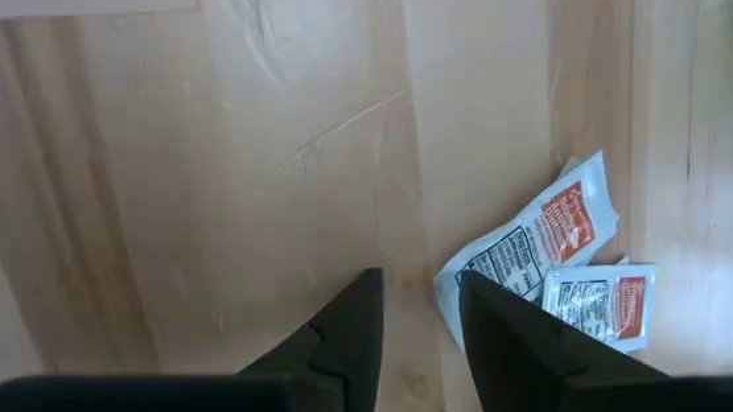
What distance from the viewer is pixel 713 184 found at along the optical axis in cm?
15.7

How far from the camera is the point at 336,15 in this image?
9.6 centimetres

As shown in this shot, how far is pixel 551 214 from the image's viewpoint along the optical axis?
12.5cm

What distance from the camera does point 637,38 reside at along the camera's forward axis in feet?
0.424

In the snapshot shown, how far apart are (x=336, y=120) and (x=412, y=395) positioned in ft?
0.266

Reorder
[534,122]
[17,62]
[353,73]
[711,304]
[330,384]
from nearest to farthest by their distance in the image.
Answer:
[330,384], [17,62], [353,73], [534,122], [711,304]

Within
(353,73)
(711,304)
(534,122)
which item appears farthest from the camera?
(711,304)

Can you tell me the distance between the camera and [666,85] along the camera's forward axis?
0.138 meters

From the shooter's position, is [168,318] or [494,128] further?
[494,128]

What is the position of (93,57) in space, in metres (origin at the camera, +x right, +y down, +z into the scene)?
(-0.051, -0.028, 0.081)

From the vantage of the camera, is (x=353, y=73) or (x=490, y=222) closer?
(x=353, y=73)

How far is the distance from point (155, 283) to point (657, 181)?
15.7 cm

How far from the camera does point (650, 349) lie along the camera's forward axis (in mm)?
163

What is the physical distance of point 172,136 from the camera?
0.291 ft

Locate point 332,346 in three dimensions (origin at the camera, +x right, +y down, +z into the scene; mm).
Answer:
(-5, 22, 67)

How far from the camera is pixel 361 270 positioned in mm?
110

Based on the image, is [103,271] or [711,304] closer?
[103,271]

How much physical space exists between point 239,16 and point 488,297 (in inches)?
3.02

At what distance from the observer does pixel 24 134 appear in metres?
0.080

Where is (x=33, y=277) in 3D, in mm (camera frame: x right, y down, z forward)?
(-64, 14, 85)

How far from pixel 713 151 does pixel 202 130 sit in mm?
174

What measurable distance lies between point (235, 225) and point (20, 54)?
0.048 m

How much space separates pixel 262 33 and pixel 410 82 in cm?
3.6
